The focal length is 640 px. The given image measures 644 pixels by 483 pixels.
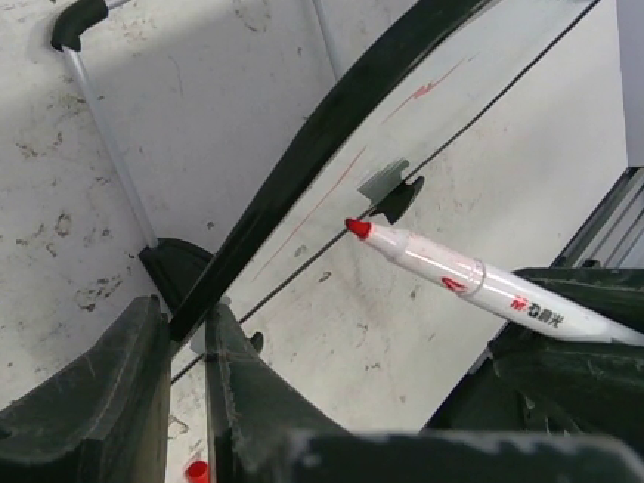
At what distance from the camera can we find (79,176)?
0.779 ft

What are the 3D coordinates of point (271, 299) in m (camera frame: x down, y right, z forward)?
(0.030, -0.027, 0.330)

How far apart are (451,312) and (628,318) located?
0.317 m

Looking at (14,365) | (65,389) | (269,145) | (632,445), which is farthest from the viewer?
(269,145)

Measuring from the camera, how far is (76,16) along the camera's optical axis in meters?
0.224

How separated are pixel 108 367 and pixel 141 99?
185 millimetres

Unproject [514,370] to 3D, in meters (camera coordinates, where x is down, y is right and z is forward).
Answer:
(0.030, 0.044, 0.162)

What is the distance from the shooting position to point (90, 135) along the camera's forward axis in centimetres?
24.0

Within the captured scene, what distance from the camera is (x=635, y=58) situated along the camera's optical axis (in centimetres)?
78.9

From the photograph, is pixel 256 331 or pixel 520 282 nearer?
pixel 520 282

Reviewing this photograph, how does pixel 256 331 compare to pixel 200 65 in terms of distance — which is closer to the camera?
pixel 200 65

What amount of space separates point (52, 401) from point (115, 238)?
0.181m

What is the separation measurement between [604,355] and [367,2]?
272 millimetres

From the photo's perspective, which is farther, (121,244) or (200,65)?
(200,65)

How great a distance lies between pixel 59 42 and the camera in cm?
22.1

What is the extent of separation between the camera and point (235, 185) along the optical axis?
304 mm

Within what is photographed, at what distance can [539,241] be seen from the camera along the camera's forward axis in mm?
599

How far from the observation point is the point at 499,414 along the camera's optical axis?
0.559 meters

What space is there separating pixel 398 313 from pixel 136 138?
0.752ft

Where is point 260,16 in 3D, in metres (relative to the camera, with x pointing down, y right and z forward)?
(-0.108, -0.030, 0.308)

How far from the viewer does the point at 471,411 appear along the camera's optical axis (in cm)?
52.2

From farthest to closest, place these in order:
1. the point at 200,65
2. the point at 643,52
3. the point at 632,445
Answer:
the point at 643,52 → the point at 200,65 → the point at 632,445

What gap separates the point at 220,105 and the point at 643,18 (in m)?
0.640
